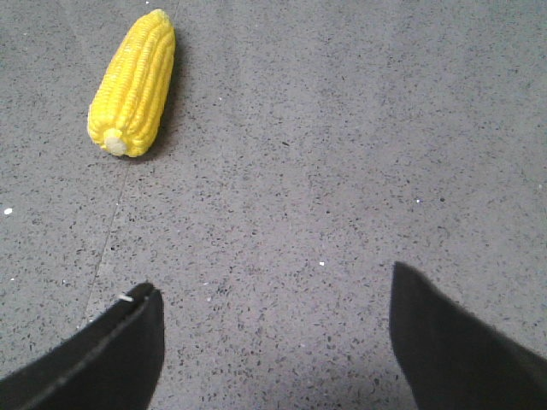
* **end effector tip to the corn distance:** 23.8 cm.
